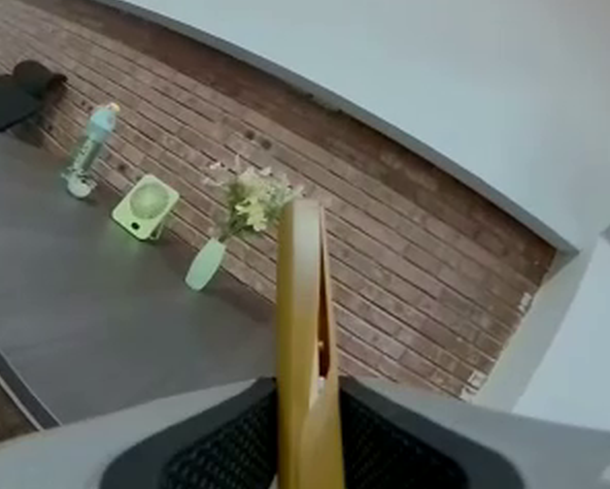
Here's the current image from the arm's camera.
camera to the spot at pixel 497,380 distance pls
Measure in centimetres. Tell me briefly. The estimated depth of the spot at pixel 497,380 from the camera is 88.3 centimetres.
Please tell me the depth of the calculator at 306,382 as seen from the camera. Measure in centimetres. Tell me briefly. Measured from the camera, the calculator at 306,382 is 10.1 centimetres away.
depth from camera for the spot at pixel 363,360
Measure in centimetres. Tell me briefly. The camera is separated from the spot at pixel 363,360 by 98.5 centimetres.
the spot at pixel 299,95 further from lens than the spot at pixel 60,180 Yes.
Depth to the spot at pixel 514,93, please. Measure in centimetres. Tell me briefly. From where the picture was taken, the spot at pixel 514,93 is about 84.6 centimetres away.
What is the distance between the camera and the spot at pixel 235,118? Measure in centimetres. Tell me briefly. Relative to the camera, the spot at pixel 235,118 sits at a depth of 108.7 centimetres.
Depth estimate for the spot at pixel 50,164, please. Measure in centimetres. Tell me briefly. Seen from the camera, the spot at pixel 50,164 lies at a depth of 83.4 centimetres.
